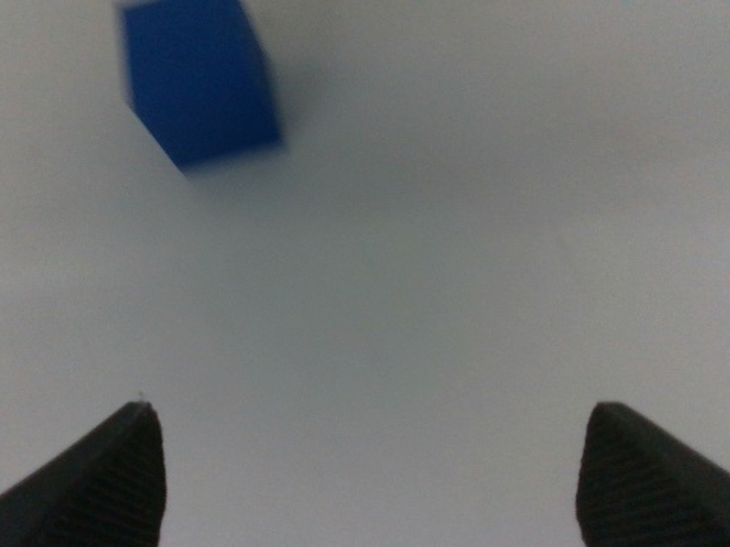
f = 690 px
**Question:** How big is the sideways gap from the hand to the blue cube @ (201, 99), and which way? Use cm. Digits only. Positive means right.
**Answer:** -5.9

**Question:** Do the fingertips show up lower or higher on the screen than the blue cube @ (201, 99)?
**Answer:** lower

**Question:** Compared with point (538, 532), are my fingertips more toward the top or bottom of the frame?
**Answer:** top

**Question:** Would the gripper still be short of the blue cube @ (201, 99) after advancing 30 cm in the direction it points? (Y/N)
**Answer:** N

